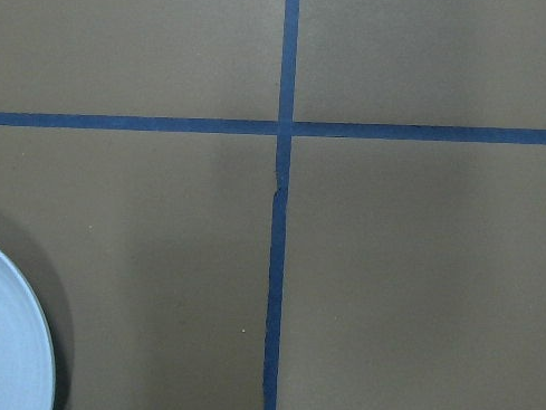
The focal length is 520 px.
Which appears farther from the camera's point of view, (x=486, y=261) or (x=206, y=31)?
(x=206, y=31)

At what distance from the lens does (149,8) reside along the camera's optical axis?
0.375m

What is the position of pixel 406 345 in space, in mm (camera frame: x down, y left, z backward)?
(93, -89, -349)

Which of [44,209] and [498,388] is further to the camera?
[44,209]

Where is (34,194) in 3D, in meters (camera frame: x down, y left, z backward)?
(-0.007, 0.176, -0.375)

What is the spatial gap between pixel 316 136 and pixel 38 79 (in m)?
0.212

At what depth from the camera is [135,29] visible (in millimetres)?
375

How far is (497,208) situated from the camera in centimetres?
34.9

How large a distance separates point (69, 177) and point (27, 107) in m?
0.063

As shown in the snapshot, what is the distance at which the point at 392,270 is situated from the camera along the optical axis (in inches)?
13.85

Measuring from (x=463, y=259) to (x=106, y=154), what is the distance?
0.259 m

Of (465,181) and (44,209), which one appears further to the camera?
(44,209)

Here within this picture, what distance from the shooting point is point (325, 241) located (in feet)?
1.169

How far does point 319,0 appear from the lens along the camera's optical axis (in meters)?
0.365

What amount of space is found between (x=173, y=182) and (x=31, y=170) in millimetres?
108

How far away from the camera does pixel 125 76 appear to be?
37.4 cm

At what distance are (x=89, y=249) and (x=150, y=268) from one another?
47 millimetres

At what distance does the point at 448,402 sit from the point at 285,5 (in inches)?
11.53

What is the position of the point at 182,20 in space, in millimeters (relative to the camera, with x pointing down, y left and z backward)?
(-135, 66, -372)

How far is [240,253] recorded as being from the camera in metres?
0.361

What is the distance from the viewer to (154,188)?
36.8 centimetres
